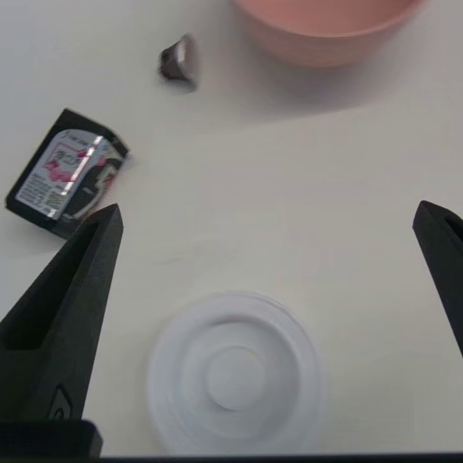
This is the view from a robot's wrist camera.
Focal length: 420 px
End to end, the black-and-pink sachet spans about 8 centimetres.
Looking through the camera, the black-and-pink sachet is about 27 centimetres away.
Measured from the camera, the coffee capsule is 31 centimetres away.
